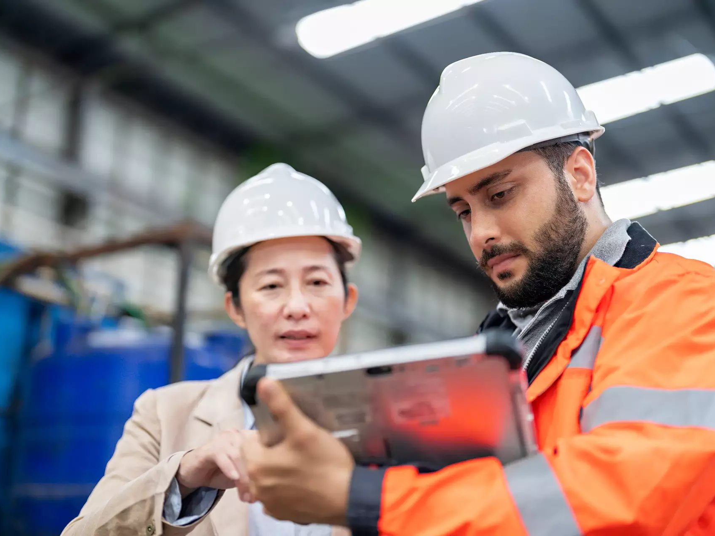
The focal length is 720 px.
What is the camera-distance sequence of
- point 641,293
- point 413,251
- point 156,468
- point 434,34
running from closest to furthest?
point 641,293, point 156,468, point 434,34, point 413,251

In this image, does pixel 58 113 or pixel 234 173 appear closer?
pixel 58 113

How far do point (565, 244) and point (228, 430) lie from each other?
0.80 meters

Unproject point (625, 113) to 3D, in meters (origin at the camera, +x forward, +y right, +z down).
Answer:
(7.48, 2.77, -1.60)

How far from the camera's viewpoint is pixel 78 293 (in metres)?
4.77

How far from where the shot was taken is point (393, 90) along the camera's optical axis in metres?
8.66

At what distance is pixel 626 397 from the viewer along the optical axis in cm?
111

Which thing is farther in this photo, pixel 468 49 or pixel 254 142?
pixel 254 142

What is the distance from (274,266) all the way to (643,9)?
20.7ft

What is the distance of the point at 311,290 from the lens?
7.12 feet

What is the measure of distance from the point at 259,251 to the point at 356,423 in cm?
122

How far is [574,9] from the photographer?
7.12 metres

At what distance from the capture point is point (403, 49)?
7817 mm

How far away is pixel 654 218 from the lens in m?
10.6

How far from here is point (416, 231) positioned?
1274 cm

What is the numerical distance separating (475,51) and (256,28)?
7.66ft

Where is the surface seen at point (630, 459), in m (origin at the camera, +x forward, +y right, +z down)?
(1.02, 0.38, 0.27)

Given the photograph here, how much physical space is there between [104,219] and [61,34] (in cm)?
205

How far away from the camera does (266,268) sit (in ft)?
7.20

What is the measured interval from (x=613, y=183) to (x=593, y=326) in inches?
361

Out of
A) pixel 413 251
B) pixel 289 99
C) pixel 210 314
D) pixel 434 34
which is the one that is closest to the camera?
pixel 210 314

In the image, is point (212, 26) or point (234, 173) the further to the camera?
point (234, 173)

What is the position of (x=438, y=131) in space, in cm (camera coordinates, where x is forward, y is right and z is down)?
(162, 18, -31)
